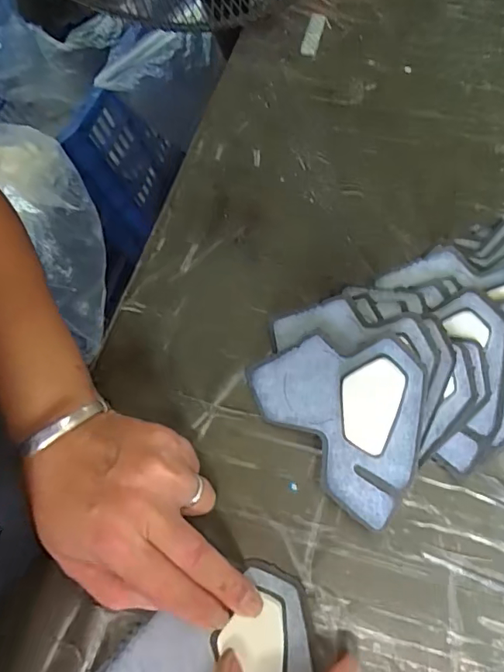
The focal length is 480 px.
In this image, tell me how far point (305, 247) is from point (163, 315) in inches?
4.68

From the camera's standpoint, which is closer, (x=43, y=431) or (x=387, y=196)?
(x=43, y=431)

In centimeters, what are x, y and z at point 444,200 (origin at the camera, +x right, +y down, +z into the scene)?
(15.7, -11.1, 36.3)

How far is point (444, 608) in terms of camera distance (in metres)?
0.28

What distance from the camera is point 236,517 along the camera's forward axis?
0.32 m

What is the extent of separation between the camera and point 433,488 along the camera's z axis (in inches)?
11.68

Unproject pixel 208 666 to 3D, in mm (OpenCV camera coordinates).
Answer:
(-20, 179, 292)

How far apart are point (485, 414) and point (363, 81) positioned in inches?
12.57

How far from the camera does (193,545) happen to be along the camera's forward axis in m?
0.28

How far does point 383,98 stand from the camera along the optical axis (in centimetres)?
41.1

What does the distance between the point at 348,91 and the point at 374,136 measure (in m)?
0.06

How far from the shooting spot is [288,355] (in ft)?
1.08

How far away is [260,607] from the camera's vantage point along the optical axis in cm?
29.1

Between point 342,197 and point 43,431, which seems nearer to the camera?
point 43,431

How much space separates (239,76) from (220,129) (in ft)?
0.25

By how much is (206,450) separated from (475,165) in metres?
0.31

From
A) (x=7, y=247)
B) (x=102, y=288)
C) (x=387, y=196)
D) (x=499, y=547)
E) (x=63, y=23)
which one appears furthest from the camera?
(x=63, y=23)

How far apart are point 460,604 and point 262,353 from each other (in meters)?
0.19

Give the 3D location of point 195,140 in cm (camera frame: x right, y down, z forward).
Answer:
(-4.6, -17.2, 42.0)

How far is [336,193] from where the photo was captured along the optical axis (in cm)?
38.2

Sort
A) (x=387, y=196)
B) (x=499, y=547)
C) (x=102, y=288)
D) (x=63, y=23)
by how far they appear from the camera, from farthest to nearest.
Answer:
(x=63, y=23) > (x=102, y=288) > (x=387, y=196) > (x=499, y=547)

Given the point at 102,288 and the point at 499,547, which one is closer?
the point at 499,547

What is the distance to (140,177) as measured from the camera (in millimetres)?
902
